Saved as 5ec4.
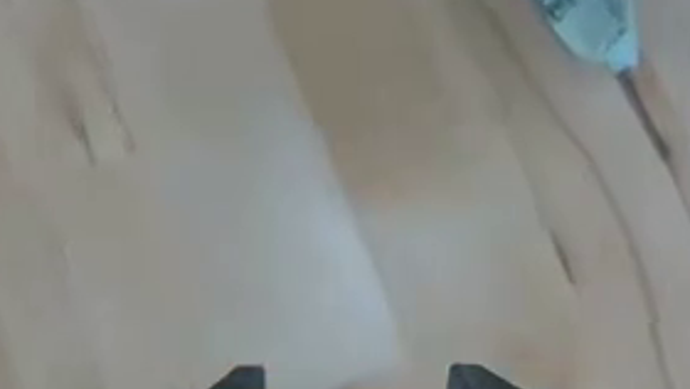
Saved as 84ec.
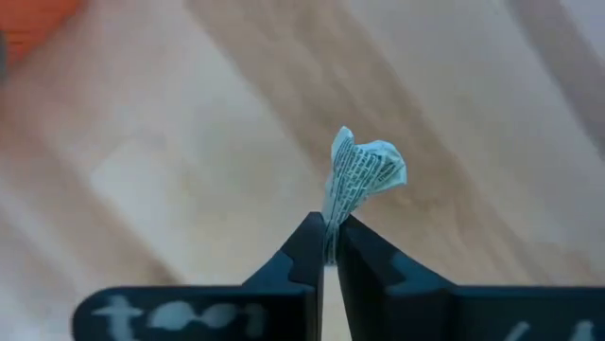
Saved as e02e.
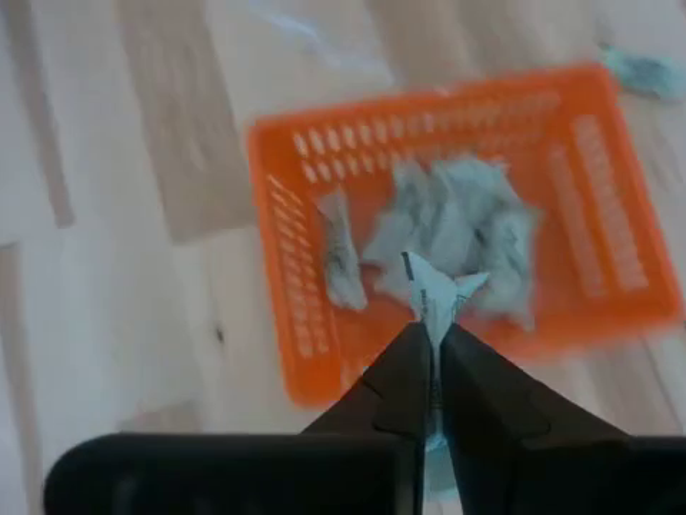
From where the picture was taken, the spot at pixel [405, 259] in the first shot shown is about 19.6 cm away.
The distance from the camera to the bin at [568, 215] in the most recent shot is 22.0 cm.
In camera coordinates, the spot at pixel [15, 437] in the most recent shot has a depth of 22.7 cm.
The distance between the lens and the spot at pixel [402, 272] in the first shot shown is 19.5 cm.
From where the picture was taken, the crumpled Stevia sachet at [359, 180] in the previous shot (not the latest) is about 10.3 cm away.
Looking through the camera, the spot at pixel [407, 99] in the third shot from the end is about 20.5 cm away.
